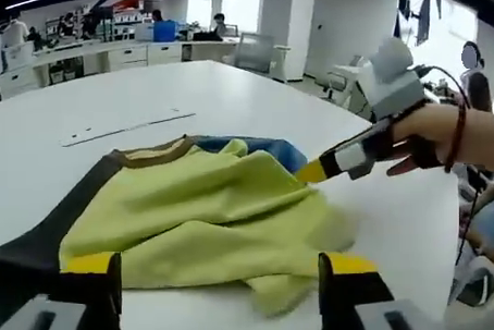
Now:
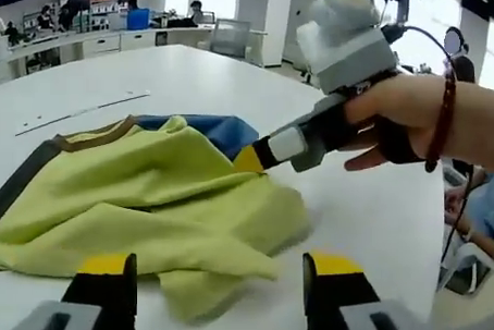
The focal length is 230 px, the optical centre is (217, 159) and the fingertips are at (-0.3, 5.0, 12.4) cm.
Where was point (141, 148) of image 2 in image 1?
[218, 169]
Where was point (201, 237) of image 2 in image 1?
[283, 248]
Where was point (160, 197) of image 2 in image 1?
[239, 213]
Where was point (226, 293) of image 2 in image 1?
[296, 293]
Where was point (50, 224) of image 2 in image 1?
[133, 240]
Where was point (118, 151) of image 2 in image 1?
[192, 171]
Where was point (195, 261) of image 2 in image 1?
[281, 267]
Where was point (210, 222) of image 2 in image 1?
[282, 235]
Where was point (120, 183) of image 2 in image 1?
[195, 200]
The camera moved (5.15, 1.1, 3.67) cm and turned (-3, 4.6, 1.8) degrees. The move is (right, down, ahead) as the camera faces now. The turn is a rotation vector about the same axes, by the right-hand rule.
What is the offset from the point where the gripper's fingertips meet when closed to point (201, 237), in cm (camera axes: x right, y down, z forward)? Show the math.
Match in image 1: (283, 248)
Lens distortion: too large to triangulate
Estimated depth ≈ 14.9 cm
Right of the camera ≈ -1.1 cm
Down from the camera ≈ 5.3 cm
From the fingertips = (right, down, depth) - fingertips = (-1.1, 5.3, 14.9) - (-0.3, 5.0, 12.4) = (-0.8, 0.3, 2.5) cm
Is that point where the fingertips would close? no
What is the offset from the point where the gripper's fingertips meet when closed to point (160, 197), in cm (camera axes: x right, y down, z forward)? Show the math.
Match in image 1: (239, 213)
Lens distortion: small
Without the rotation = (239, 213) rotated by (3, -4.6, -1.8) degrees = (222, 200)
Parallax in x = 222 - 160 = 62 px
Pixels from centre = 222 - 217 = 5 px
Depth = (focal length · move right - pixels from centre · move ahead) / parallax = (230 · 5.15 - 5 · 3.67) / 62 = (1184.5 - 18.35) / 62 = 1166.15 / 62 = 18.8 cm
Right of the camera ≈ -4.8 cm
Down from the camera ≈ 3.2 cm
From the fingertips = (right, down, depth) - fingertips = (-4.8, 3.2, 18.8) - (-0.3, 5.0, 12.4) = (-4.5, -1.8, 6.4) cm
Is that point where the fingertips would close? no
